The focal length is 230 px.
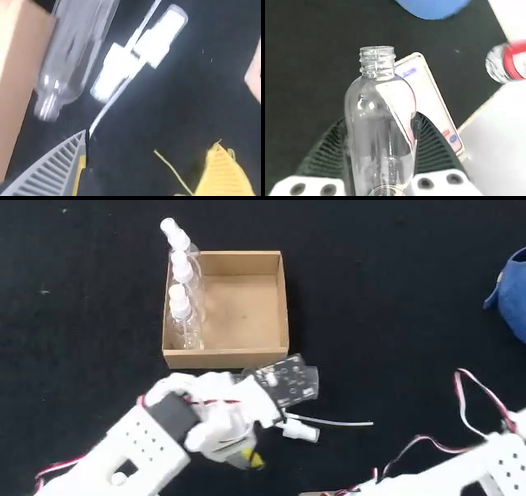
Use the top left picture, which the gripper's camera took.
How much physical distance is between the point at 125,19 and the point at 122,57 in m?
0.032

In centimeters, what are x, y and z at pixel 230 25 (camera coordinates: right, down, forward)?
(8.0, -5.8, 19.5)

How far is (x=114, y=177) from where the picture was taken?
20.5 centimetres

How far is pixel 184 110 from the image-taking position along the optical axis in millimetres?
199

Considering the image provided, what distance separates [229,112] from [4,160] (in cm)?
19.8

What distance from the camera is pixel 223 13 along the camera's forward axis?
19.6 cm

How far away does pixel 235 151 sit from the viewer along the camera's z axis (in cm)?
19.4

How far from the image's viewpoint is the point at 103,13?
194 mm

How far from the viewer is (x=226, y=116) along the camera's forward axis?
195mm

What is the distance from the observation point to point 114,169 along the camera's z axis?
20.5 cm

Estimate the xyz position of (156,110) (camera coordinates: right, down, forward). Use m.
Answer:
(0.022, 0.011, 0.201)

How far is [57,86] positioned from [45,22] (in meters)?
0.051

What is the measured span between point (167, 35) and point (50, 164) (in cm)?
14.3

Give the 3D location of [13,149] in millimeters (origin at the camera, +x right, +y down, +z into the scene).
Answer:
(-110, 48, 210)

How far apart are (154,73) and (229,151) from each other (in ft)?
0.289

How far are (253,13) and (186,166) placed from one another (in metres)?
0.134

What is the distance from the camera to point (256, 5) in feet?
0.632

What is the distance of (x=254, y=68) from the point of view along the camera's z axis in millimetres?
192
